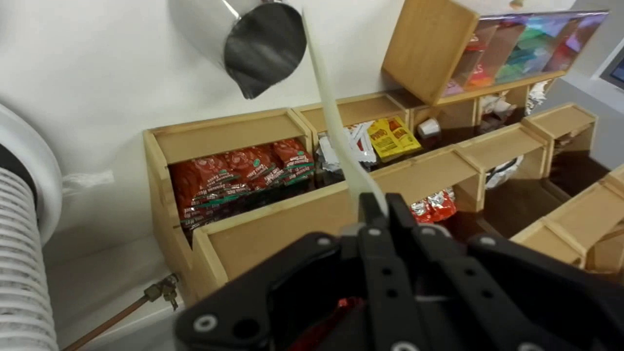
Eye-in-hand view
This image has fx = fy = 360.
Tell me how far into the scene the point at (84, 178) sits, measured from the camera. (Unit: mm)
Its depth is about 340 mm.

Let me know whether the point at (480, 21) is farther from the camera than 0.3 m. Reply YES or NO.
YES

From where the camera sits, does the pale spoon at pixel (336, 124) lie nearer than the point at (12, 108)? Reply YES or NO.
YES

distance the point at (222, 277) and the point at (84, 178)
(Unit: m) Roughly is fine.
I get 0.19 m.

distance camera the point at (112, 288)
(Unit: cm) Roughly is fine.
Roughly 39 cm.

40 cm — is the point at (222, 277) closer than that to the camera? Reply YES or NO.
YES

